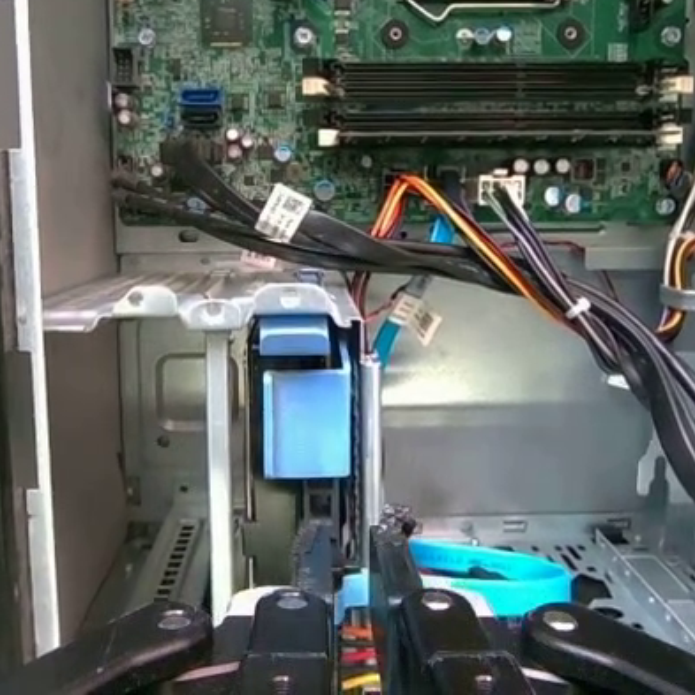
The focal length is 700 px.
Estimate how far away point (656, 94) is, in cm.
29.0
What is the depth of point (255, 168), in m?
0.30
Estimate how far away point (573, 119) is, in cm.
29.5
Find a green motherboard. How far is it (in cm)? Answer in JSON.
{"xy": [271, 66], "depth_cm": 29.8}
